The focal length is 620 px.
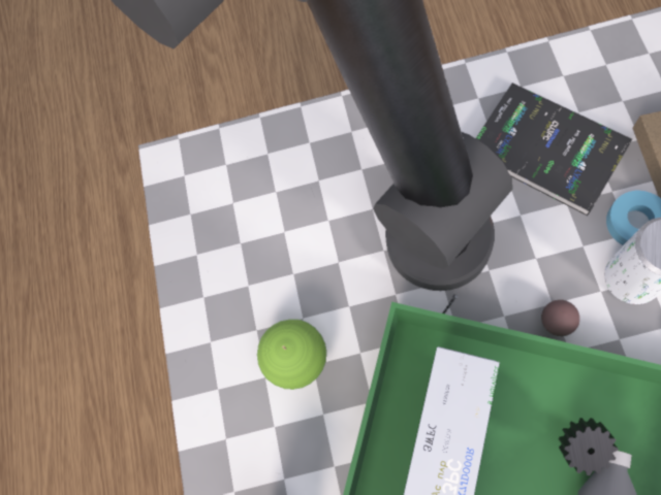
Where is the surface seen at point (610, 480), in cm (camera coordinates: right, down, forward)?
(28.5, 23.7, 61.5)

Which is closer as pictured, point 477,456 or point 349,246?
point 477,456

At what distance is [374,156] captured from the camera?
2.722 feet

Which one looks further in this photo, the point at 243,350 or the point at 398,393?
the point at 243,350

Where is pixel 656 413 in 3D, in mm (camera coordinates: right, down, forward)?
(364, 185, 675)

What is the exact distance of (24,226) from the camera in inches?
64.83

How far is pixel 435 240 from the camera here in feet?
1.956

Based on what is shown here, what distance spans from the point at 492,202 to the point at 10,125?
1.584 meters

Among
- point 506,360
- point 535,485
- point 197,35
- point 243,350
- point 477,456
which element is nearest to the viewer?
point 477,456

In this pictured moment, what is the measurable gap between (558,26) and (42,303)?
151.8cm

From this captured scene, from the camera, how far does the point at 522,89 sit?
0.816 m

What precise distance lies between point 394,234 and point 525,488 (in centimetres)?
31.5

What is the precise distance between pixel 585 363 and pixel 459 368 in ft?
0.796

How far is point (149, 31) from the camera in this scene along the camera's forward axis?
1.435 ft

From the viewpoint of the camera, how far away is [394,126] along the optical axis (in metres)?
0.503

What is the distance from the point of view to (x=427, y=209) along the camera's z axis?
597 mm

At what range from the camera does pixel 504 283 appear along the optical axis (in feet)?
2.458

